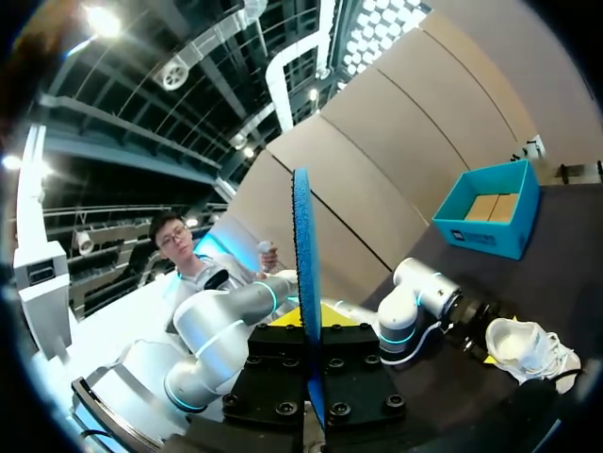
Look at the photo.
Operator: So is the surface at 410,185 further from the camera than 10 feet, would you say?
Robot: No.
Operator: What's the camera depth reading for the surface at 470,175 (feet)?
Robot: About 2.1 feet.
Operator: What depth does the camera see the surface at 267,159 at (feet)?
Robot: About 5.1 feet.
